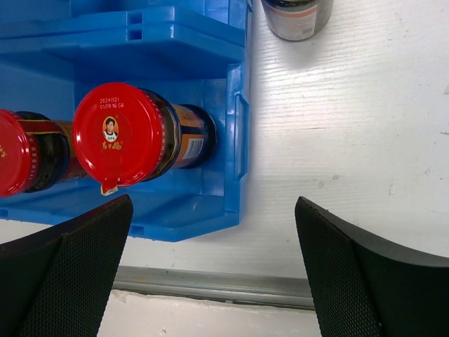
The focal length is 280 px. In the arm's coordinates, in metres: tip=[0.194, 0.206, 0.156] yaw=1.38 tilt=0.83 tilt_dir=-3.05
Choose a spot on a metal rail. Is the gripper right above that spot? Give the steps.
Metal rail: pixel (210, 284)
Where the gripper would land: (258, 176)
Gap right in the image: about -0.053 m
Gap up in the image: about -0.128 m
Image right, in the arm's axes = (cos(yaw), sin(yaw)) = (cos(1.38), sin(1.38)) = (0.190, 0.982)
Image up, in the arm's axes = (-sin(yaw), cos(yaw)) = (-0.982, 0.190)
Move = gap right * image right + gap up * image up = -0.053 * (0.190, 0.982) + (-0.128) * (-0.982, 0.190) = (0.116, -0.076) m
New position = tip + move = (0.194, 0.206) + (0.116, -0.076) = (0.310, 0.130) m
Length of the move = sqrt(0.116^2 + (-0.076)^2) = 0.139 m
Lined up (within 0.02 m)? 0.139 >= 0.02, so no
